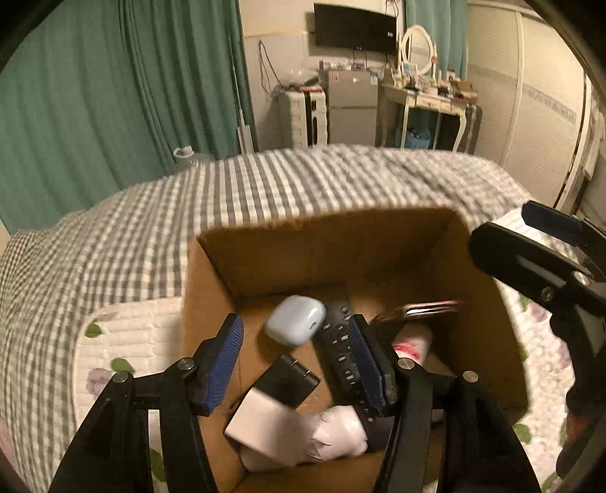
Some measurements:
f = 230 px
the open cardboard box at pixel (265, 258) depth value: 0.185m
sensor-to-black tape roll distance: not found
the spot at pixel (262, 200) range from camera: 0.309m
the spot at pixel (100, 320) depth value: 0.198m
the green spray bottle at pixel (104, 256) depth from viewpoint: not in frame
